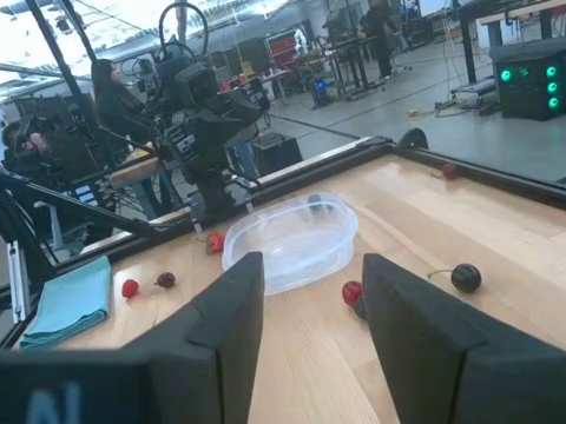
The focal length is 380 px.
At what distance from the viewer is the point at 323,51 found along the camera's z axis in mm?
4623

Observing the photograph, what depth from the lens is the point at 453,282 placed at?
36.6 cm

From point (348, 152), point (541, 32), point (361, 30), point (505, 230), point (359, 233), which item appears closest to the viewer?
point (505, 230)

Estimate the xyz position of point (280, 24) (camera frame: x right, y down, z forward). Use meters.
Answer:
(-0.034, -2.255, 4.533)

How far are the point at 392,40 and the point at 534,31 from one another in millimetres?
1735

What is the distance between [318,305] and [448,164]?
33.4cm

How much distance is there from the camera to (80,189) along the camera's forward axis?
6.197ft

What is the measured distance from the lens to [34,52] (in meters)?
3.432

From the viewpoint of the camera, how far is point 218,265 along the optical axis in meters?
0.576

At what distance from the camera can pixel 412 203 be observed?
1.807 feet

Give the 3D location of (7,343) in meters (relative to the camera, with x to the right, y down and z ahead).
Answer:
(-0.404, 0.193, 0.555)

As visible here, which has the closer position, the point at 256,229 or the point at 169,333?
the point at 169,333

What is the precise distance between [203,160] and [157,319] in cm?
25.0

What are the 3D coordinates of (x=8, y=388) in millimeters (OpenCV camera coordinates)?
(-26, 17, 36)

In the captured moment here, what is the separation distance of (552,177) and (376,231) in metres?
2.055

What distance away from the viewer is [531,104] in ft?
9.501

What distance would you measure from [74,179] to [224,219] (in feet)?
4.818

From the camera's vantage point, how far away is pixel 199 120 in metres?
0.578

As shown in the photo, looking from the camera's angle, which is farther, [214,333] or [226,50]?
[226,50]

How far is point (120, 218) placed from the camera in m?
0.719

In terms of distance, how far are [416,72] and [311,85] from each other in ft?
4.132

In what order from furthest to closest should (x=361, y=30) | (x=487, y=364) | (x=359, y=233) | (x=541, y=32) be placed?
(x=361, y=30)
(x=541, y=32)
(x=359, y=233)
(x=487, y=364)
